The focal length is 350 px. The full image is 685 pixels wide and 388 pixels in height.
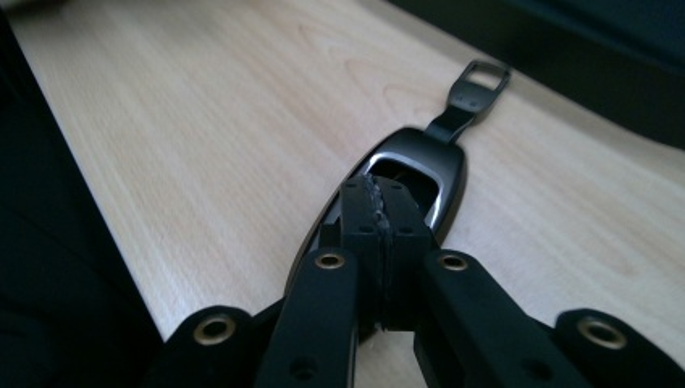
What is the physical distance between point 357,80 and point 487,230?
0.099 metres

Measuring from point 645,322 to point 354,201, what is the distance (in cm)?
10.1

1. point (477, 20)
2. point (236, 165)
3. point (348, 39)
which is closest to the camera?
point (236, 165)

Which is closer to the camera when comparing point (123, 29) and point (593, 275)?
point (593, 275)

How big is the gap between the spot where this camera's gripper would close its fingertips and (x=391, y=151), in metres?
0.028

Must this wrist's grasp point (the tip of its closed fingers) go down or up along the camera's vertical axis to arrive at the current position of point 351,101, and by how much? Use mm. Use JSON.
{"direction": "up", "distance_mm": 52}

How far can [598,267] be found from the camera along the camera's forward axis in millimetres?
120

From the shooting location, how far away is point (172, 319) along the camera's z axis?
0.118 meters

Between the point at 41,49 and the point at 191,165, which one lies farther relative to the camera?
the point at 41,49

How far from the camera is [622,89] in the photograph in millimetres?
143

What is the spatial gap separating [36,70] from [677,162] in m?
0.323

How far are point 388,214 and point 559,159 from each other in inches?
4.00

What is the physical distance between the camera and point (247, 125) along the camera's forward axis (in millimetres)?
167

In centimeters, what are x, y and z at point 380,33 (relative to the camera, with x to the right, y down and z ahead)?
(2.2, -9.2, 20.1)

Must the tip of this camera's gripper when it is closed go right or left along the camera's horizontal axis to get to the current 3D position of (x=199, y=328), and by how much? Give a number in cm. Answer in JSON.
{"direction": "left", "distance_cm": 3.2}

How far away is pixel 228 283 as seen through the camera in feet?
0.405

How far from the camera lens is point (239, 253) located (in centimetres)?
13.0

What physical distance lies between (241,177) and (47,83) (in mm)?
139

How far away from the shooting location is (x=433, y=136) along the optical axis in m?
0.143

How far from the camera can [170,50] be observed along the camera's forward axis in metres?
0.203

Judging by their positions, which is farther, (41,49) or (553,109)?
(41,49)

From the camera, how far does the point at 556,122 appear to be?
0.514 ft

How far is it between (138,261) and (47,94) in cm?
12.8

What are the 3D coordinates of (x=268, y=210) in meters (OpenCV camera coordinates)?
(-0.029, 0.007, 0.139)

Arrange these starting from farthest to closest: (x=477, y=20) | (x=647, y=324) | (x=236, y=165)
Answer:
(x=477, y=20), (x=236, y=165), (x=647, y=324)

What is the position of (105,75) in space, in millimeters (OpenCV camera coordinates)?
(-132, -66, 194)

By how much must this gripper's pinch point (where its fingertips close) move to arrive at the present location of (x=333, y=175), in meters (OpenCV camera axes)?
(-0.012, -0.014, 0.035)
